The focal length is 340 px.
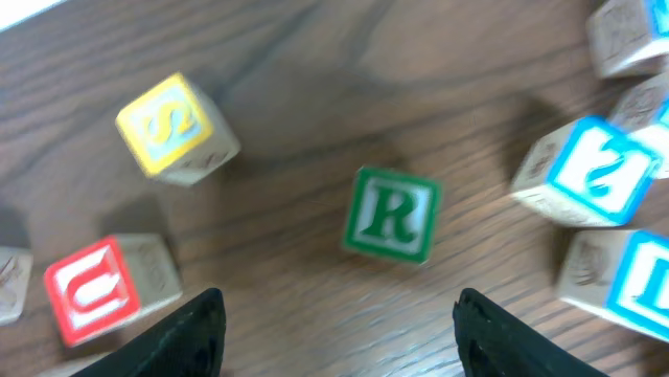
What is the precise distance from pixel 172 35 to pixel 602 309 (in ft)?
0.701

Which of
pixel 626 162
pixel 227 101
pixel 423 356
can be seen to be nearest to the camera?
pixel 626 162

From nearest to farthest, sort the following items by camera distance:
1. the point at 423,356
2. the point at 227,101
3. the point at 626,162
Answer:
the point at 626,162 → the point at 423,356 → the point at 227,101

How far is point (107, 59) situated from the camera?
16.8 cm

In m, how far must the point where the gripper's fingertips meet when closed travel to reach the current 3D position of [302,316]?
0.056

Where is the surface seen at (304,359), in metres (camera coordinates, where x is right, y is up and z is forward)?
(-0.014, -0.072, 0.143)

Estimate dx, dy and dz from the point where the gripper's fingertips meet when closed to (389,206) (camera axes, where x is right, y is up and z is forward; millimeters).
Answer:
(19, 27, 24)

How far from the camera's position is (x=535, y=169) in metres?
0.132

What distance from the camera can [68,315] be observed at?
4.77 inches

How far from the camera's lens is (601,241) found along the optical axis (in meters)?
0.125

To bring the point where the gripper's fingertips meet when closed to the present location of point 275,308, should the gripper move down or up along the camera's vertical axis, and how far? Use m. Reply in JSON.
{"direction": "down", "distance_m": 0.018}

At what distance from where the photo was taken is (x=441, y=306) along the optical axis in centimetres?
14.3

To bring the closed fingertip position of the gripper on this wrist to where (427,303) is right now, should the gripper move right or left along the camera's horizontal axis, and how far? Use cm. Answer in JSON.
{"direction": "right", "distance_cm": 3.9}

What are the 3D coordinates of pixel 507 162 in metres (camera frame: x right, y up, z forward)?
(0.075, 0.011, 0.149)

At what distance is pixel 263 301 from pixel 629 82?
0.189m

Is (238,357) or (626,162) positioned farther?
(238,357)

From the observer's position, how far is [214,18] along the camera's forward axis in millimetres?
167

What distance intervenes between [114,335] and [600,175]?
0.673 ft

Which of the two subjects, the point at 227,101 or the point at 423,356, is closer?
the point at 423,356

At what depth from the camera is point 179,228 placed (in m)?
0.154

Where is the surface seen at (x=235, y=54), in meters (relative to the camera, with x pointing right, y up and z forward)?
(-0.049, 0.064, 0.163)

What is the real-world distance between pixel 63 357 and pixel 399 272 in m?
0.154

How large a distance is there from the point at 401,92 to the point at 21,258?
18.8cm

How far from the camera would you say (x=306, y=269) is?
148mm

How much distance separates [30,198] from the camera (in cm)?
16.0

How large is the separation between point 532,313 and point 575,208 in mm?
49
